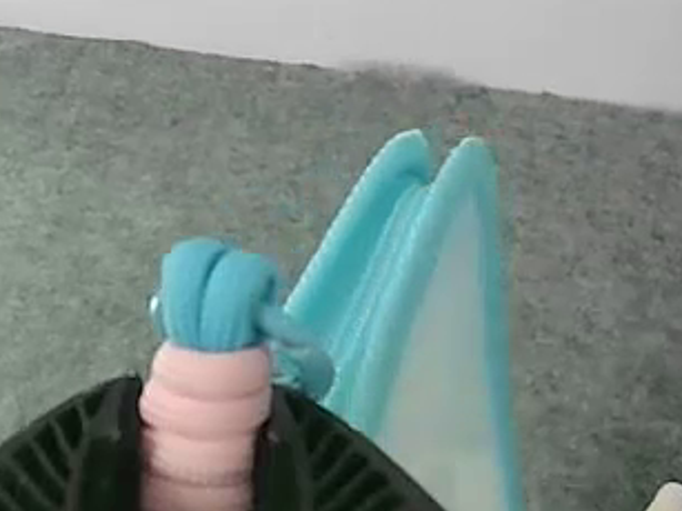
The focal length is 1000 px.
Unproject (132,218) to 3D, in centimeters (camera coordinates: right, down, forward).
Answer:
(-10.9, -1.9, 51.7)

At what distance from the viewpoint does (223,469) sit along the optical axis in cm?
12.1

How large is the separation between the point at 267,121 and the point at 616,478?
0.866 feet

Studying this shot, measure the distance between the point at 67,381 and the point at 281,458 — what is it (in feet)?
1.188

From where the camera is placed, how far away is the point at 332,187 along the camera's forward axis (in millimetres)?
515

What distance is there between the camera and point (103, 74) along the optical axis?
0.584 metres

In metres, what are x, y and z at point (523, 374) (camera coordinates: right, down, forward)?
(0.078, 0.051, 0.436)

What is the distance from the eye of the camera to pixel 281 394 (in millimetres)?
127

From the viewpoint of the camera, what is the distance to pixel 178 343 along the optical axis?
0.121 m

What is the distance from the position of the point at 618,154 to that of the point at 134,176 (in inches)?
9.82

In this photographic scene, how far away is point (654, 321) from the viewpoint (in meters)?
0.444

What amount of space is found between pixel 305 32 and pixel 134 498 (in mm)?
460

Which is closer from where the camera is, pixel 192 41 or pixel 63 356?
pixel 63 356

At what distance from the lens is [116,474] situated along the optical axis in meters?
0.115

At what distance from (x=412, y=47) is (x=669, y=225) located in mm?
162

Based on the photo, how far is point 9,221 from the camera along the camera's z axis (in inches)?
20.66

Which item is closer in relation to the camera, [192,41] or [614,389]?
[614,389]

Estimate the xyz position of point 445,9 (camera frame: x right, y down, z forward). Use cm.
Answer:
(5.3, -12.5, 51.7)

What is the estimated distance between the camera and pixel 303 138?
1.768 feet

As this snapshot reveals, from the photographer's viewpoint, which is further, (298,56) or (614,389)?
(298,56)

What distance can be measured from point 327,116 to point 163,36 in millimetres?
117
